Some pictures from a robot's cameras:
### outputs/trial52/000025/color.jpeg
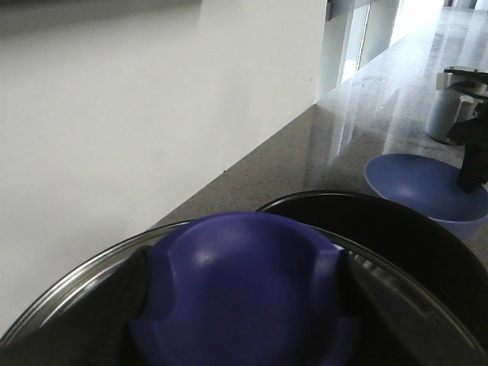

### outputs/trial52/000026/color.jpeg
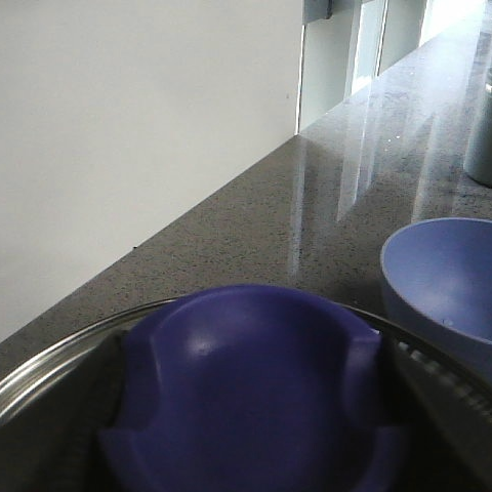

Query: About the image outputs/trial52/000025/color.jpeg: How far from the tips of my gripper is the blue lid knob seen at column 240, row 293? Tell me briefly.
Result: 20 millimetres in a straight line.
